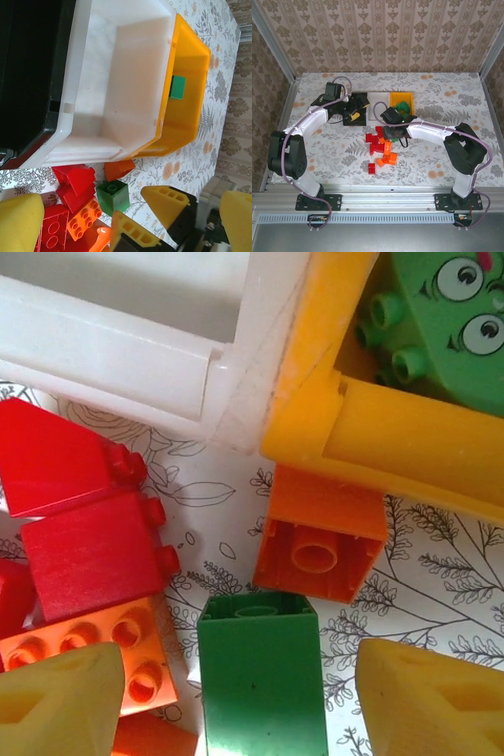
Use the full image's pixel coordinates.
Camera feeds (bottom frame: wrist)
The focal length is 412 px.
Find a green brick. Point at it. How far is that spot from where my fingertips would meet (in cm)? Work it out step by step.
Where the fingertips would meet: pixel (240, 660), depth ≈ 9.3 cm
Green brick: pixel (261, 672), depth ≈ 10.5 cm
Forward = object depth - fingertip depth = 10.5 - 9.3 = 1.2 cm
Right of the fingertips ≈ 0.6 cm
Down from the fingertips ≈ 0.8 cm
Distance = sqrt(forward^2 + right^2 + down^2) = sqrt(1.2^2 + 0.6^2 + 0.8^2) = 1.6 cm
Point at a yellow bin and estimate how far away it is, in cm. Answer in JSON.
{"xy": [400, 430], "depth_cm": 9.3}
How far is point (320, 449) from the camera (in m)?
0.100
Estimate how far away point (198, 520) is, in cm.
13.8
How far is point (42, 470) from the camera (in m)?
0.109
